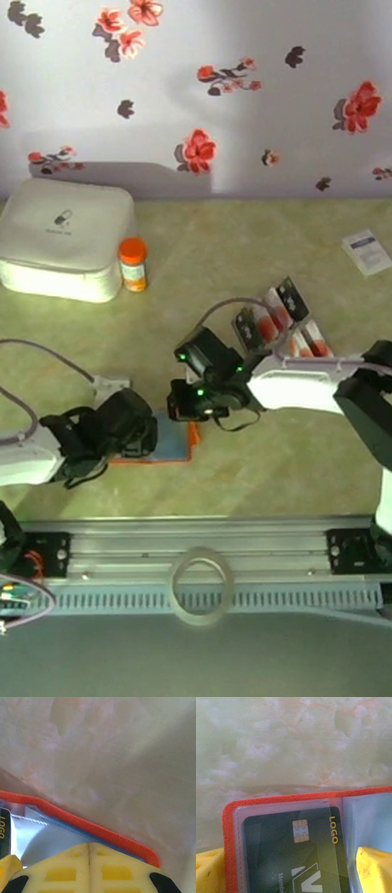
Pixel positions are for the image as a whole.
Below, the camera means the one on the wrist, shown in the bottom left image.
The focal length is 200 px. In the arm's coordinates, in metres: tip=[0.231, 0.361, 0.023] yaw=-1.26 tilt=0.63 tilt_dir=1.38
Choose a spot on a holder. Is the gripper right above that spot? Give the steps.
Holder: pixel (89, 824)
Going straight down, the gripper lands at: (98, 844)
Offset right in the picture ≈ -0.004 m
Offset up in the picture ≈ 0.011 m
Picture right, in the arm's axes = (cos(yaw), sin(yaw)) = (cos(-1.26), sin(-1.26)) = (0.306, -0.952)
Picture up, in the arm's axes = (-sin(yaw), cos(yaw)) = (0.952, 0.306)
Move = offset right × picture right + offset up × picture up = -0.004 × (0.306, -0.952) + 0.011 × (0.952, 0.306) = (0.009, 0.007) m
Target = tip + move = (0.231, 0.361) + (0.009, 0.007) = (0.240, 0.368) m
Length of the move = √(0.009² + 0.007²) = 0.011 m
Lined up (within 0.02 m)? 0.011 < 0.02, so yes
